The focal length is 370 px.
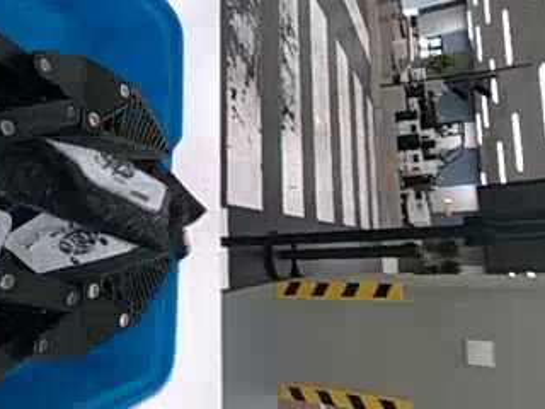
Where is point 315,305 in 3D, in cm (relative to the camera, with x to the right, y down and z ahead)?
(26.9, 62.5, 227.3)

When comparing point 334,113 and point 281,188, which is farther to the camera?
point 334,113

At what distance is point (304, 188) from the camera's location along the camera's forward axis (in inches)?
118.19

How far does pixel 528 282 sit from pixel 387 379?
923 millimetres

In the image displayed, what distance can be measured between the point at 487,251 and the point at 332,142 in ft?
8.722

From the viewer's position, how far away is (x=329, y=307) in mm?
2237

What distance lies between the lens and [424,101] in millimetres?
8912

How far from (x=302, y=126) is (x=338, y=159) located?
1064mm

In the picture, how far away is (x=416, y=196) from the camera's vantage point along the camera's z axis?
8943 millimetres

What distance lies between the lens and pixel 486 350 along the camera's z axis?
1.848 metres

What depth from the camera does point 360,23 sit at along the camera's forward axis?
5788mm

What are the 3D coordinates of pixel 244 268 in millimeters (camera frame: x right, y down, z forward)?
(-153, 353, 2060)

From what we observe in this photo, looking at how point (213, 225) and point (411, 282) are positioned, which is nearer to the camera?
point (213, 225)

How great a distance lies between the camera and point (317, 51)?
349.3 cm

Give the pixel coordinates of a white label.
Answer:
(121, 181)

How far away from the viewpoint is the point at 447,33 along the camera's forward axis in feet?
27.734

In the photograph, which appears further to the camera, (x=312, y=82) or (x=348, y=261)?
(x=348, y=261)

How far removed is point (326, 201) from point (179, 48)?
3.239 metres
